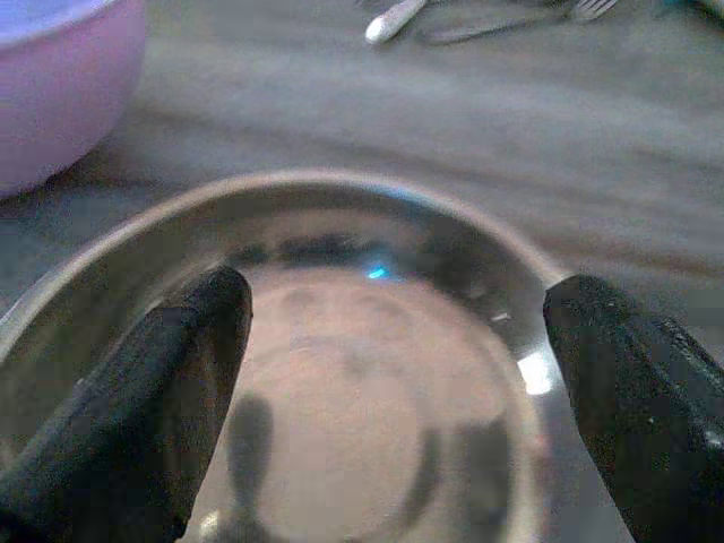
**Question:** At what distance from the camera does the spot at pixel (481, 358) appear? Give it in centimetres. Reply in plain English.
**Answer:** Looking through the camera, the spot at pixel (481, 358) is about 13.2 centimetres away.

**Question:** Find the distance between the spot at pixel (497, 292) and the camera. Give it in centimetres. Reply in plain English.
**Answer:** In camera coordinates, the spot at pixel (497, 292) has a depth of 14.0 centimetres.

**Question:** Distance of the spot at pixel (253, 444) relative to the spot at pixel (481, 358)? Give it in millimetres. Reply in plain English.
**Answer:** The straight-line distance between the spot at pixel (481, 358) and the spot at pixel (253, 444) is 67 millimetres.

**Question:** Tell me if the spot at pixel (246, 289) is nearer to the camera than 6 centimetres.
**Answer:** No.

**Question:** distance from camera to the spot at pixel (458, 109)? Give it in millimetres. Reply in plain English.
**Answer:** Along the camera's viewing axis, the spot at pixel (458, 109) is 208 millimetres out.

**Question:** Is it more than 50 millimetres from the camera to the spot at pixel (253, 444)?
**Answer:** Yes.

